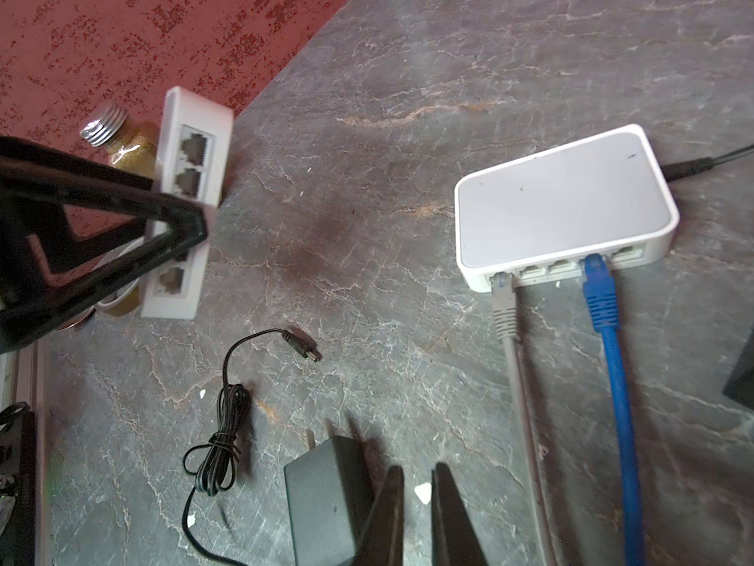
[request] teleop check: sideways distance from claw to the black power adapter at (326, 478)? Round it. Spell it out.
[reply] Four centimetres to the left
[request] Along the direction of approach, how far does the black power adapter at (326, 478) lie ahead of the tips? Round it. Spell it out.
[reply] Five centimetres
